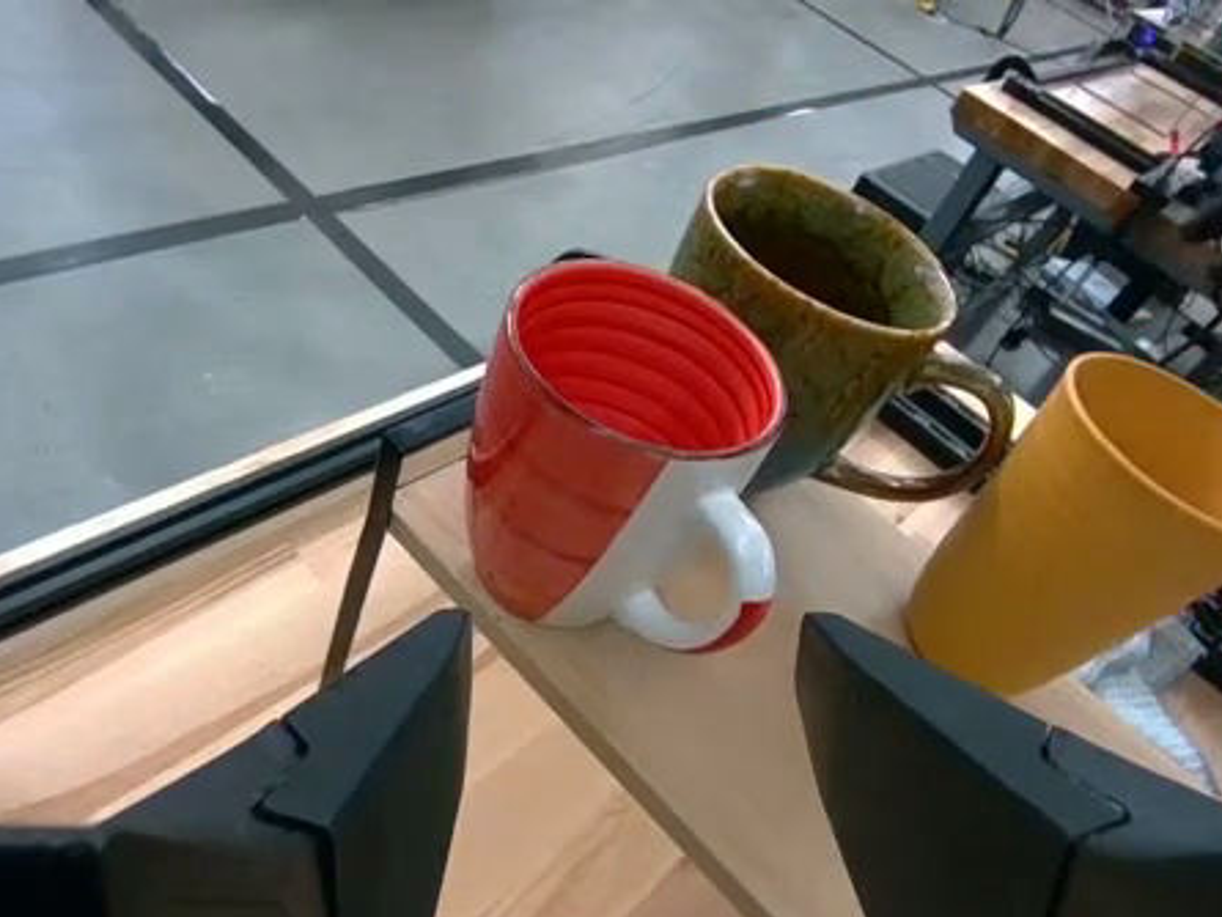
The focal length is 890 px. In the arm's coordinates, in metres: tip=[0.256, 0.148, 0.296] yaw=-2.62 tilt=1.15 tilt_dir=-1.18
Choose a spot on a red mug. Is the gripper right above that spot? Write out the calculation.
Red mug: pixel (619, 454)
Going straight down, the gripper lands: below the picture
Gap right in the picture ≈ 0.021 m
Gap up in the picture ≈ 0.109 m
Picture right, in the arm's axes = (cos(yaw), sin(yaw)) = (cos(-2.62), sin(-2.62)) = (-0.867, -0.498)
Picture up, in the arm's axes = (-sin(yaw), cos(yaw)) = (0.498, -0.867)
Move = gap right · picture right + gap up · picture up = 0.021 · (-0.867, -0.498) + 0.109 · (0.498, -0.867) = (0.036, -0.105) m
Target = tip + move = (0.256, 0.148) + (0.036, -0.105) = (0.292, 0.043) m
Distance to move = √(0.036² + (-0.105)²) = 0.111 m
Lined up (within 0.02 m)? 0.111 ≥ 0.02, so no
